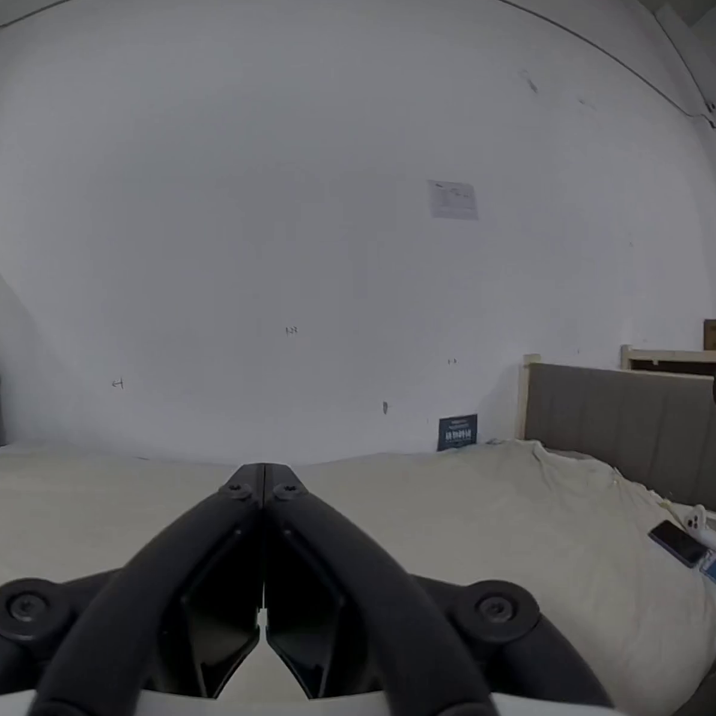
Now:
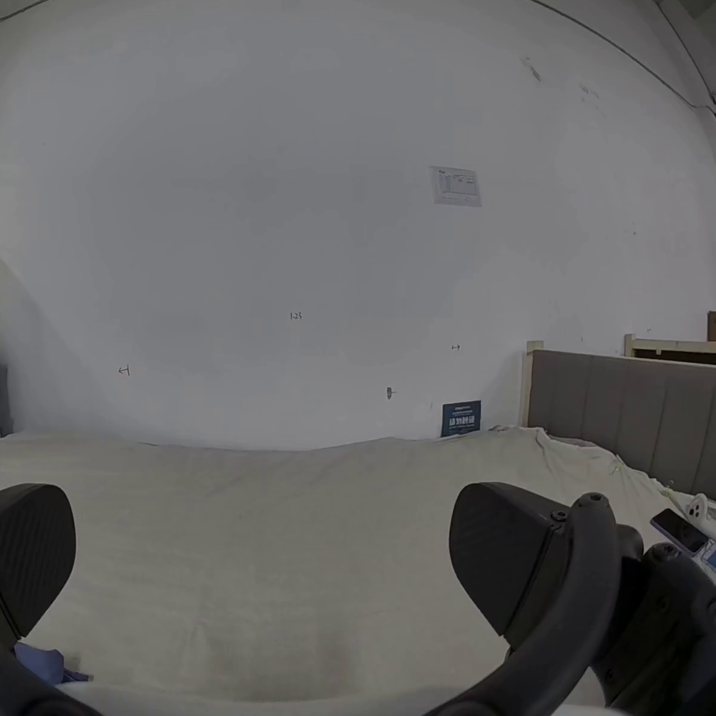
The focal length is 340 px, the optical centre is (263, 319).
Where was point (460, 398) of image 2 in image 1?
[456, 412]
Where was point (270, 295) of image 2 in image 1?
[266, 309]
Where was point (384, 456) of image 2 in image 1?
[380, 471]
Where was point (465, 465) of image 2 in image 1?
[463, 480]
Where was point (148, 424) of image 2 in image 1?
[142, 439]
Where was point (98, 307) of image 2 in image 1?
[92, 319]
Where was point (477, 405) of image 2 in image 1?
[473, 418]
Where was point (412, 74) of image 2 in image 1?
[409, 87]
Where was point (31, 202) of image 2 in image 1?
[26, 211]
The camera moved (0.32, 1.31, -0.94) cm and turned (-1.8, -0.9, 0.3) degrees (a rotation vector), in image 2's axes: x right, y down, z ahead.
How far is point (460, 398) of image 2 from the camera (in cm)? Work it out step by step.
Same point in image 1: (456, 412)
Lens distortion: too large to triangulate
Estimated depth ≈ 114.7 cm
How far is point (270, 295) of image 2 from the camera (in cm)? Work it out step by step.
Same point in image 1: (266, 309)
Lens distortion: small
With the camera's turn undone = (266, 309) rotated by (1.8, 0.9, -0.3) degrees = (271, 298)
Parallax in y = 298 - 295 = 3 px, too small to triangulate
Estimated depth ≈ 119.3 cm
